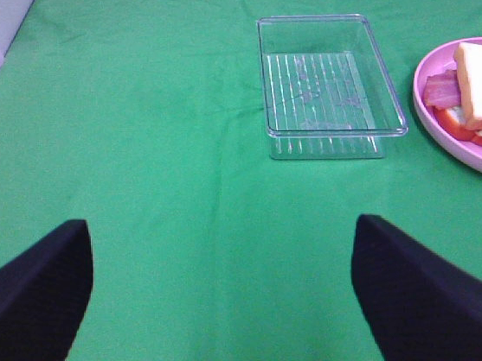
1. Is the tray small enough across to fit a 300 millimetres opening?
Yes
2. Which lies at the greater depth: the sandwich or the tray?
The tray
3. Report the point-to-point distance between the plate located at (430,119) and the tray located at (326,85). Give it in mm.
124 millimetres
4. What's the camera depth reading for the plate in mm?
437 millimetres
